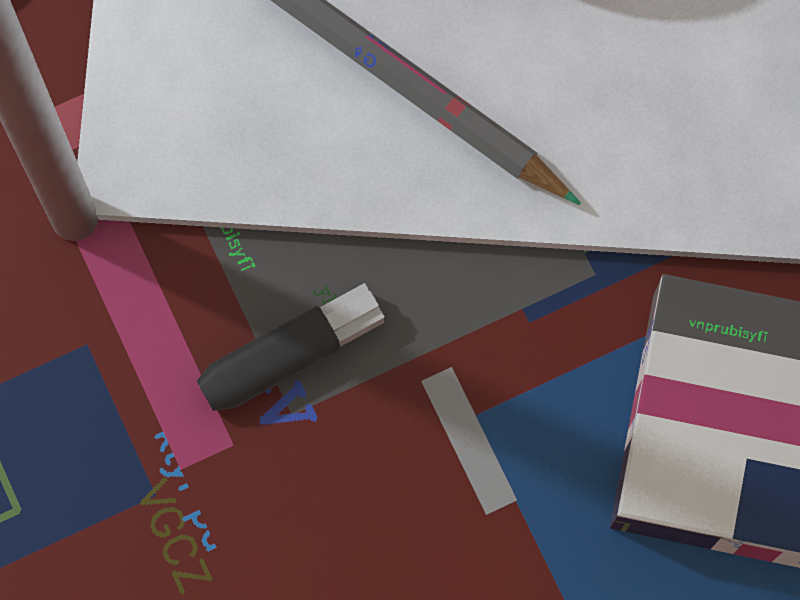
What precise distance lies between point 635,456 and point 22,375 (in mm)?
178

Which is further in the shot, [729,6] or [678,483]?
[729,6]

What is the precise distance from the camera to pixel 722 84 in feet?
2.35

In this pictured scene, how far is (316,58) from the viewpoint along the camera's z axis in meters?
0.72

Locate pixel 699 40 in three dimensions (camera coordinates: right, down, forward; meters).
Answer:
(0.089, -0.077, 0.718)

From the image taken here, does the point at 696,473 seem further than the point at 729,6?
No

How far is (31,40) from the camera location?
72.4 cm

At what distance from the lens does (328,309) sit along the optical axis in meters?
0.69

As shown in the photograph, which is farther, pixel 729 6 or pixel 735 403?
pixel 729 6

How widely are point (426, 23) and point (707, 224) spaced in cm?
10.2

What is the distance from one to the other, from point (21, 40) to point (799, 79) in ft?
0.84

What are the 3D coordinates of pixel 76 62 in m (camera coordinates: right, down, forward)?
(-0.096, -0.071, 0.723)

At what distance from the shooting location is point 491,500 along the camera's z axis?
69.2 centimetres

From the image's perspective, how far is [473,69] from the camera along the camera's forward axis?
71.6 centimetres

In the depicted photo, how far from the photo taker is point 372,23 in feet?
2.36

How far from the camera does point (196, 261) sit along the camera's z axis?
2.323 feet

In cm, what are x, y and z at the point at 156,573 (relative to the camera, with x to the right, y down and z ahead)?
(-6.9, 7.7, 68.6)

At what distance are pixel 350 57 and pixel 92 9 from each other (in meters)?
0.08

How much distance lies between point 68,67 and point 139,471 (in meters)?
0.12

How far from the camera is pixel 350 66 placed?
2.347 ft

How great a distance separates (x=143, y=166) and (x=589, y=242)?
0.432ft
